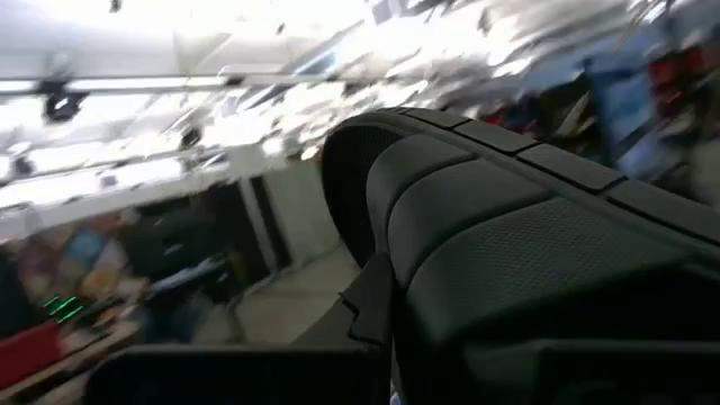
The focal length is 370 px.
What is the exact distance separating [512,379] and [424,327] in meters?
0.03

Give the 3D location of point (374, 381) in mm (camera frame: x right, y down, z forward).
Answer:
(1, 18, 36)

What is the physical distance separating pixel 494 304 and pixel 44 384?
2.67m

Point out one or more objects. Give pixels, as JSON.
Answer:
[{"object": "ribbed black sole", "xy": [529, 236]}]

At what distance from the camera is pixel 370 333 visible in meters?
0.06

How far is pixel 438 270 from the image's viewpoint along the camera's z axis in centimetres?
7.7

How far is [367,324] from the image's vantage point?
0.06 m

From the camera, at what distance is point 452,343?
0.06 metres

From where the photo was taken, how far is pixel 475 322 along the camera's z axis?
6.4 centimetres

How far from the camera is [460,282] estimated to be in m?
0.07

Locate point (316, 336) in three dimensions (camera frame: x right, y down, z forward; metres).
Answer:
(-0.007, 0.021, 0.058)

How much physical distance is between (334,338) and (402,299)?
0.03 meters

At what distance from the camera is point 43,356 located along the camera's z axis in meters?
1.98

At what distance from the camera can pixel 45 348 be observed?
2.00m
